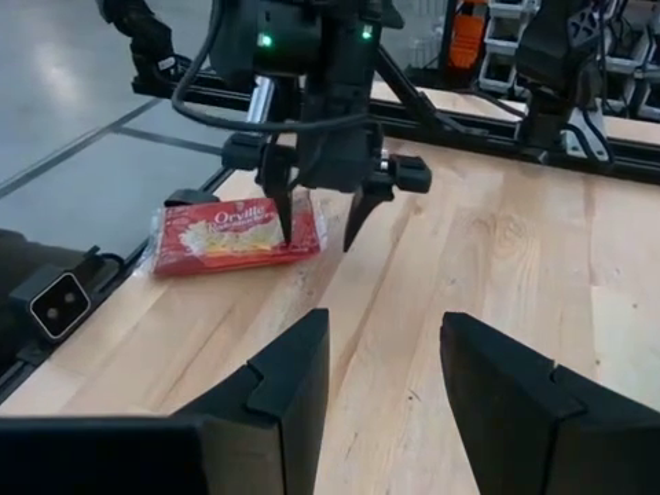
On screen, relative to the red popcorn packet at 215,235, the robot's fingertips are lower.
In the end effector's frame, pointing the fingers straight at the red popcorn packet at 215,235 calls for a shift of 13.7 centimeters to the left and 8.7 centimeters down.
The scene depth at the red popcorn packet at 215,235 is 44.6 centimeters.
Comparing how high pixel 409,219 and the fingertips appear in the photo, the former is higher.
